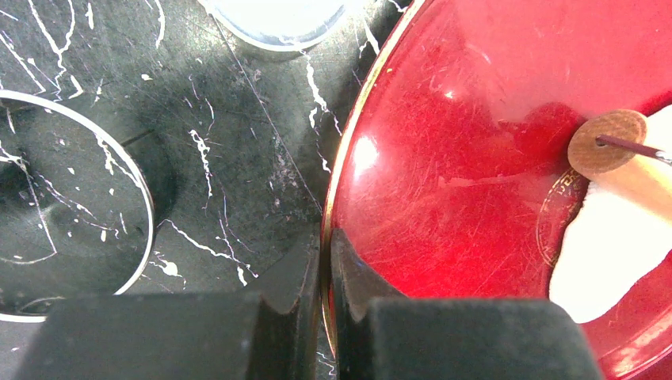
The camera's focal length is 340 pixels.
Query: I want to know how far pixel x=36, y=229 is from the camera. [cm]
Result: Pixel x=36, y=229 sits about 12.8 cm away.
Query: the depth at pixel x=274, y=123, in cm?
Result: Looks like 13.2 cm.
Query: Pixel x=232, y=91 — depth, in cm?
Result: 12.6 cm.
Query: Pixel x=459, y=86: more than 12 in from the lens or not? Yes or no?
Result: No
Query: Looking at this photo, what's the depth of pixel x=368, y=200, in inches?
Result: Somewhere near 5.8 in.
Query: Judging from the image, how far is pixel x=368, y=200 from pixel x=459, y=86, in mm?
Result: roughly 59 mm
